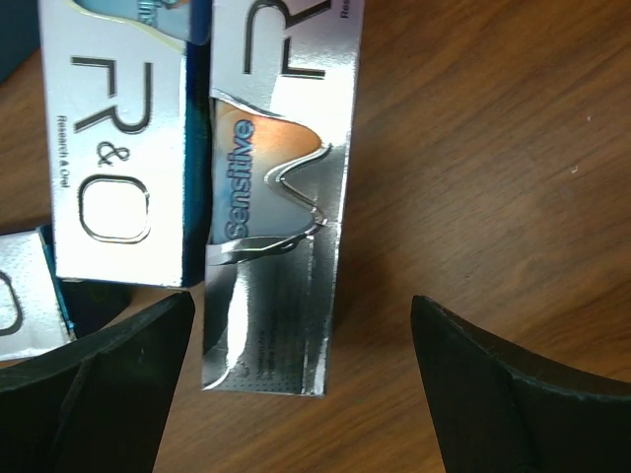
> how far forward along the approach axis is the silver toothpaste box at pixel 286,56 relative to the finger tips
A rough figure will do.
4 centimeters
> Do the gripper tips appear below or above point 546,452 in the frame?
above
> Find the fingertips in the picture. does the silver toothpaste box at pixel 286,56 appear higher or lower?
higher
